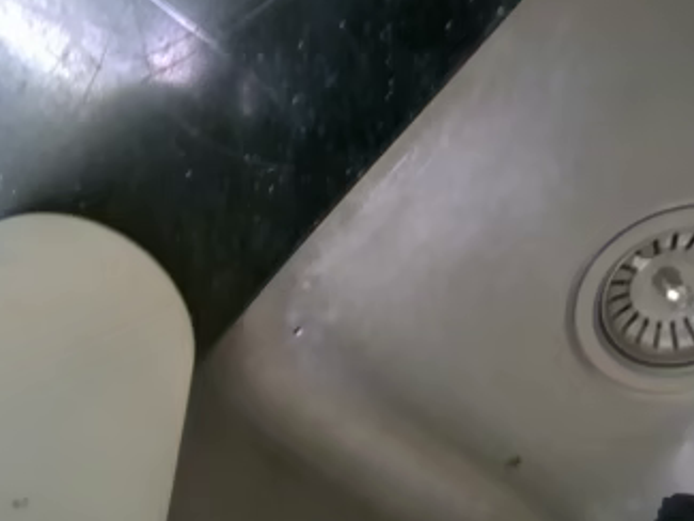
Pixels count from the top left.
Operator: I'd like the distance from the camera to the spot at pixel (263, 240). Report lengths in mm.
Robot: 149
Operator: Who is nearer to the camera, the spot at pixel (494, 342) or the spot at pixel (532, 161)?
Robot: spot at pixel (532, 161)
Operator: Can you tell how far the spot at pixel (71, 191) is from the camera (mm)?
Robot: 144
